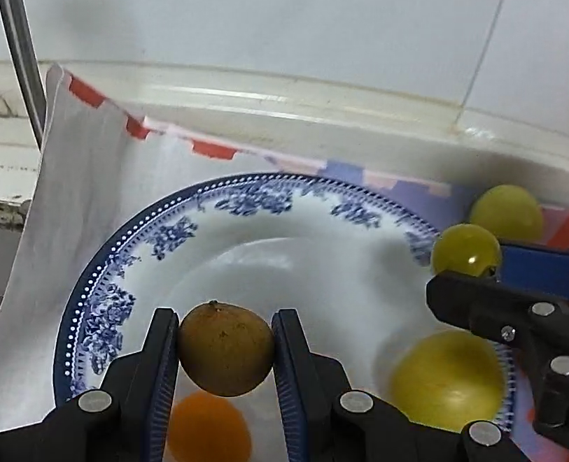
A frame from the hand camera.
the brown round fruit near column 227, row 350 camera distance: 10.3 cm
the point at column 367, row 80 distance to camera: 24.0 cm
measured distance the brown round fruit near column 227, row 350 to the point at column 292, row 355: 1.7 cm
